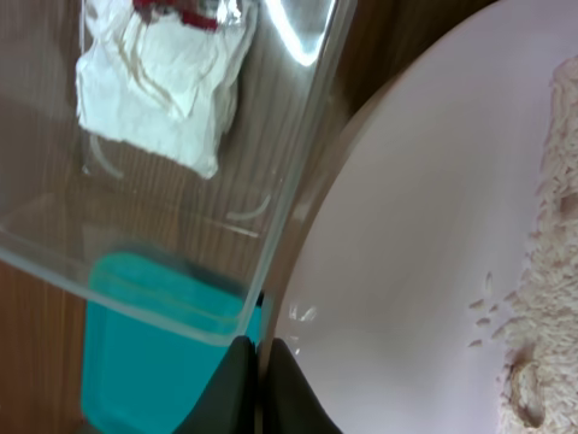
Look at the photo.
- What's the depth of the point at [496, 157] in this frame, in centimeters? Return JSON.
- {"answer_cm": 11.6}
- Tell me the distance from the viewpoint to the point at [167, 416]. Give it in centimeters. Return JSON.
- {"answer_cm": 44.7}
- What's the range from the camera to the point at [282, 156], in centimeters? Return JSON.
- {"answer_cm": 26.6}
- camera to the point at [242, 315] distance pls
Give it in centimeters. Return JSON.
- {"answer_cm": 33.7}
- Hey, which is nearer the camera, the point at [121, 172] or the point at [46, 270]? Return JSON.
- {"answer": "point at [46, 270]"}
